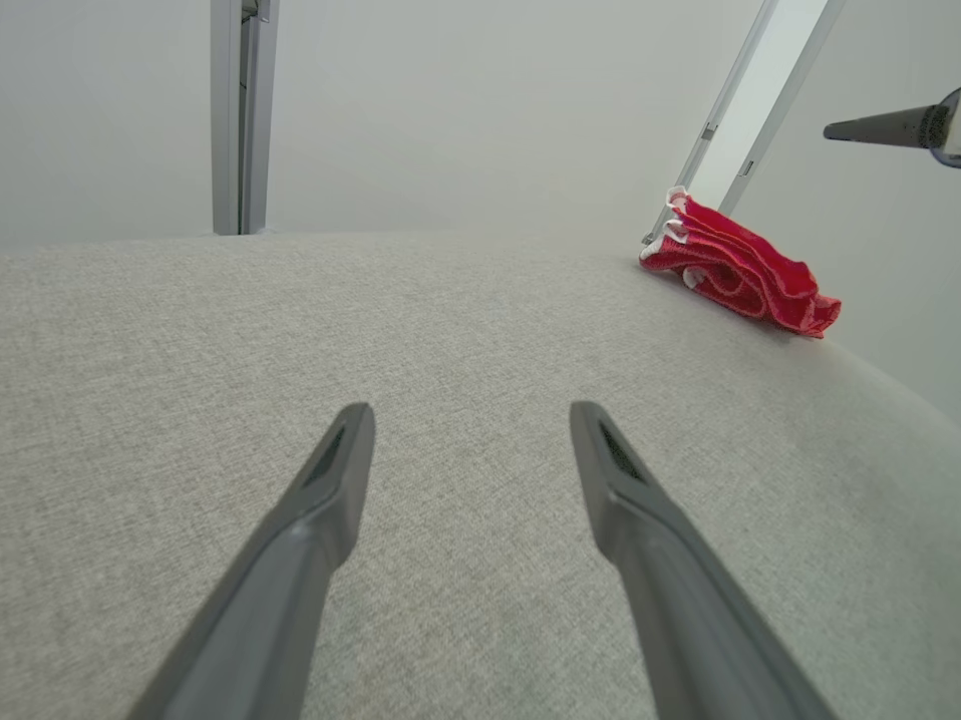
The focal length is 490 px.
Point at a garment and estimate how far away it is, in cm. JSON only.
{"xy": [740, 269], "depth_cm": 41.0}
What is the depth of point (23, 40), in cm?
37.8
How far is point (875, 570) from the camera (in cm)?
22.3
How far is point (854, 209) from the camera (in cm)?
94.7
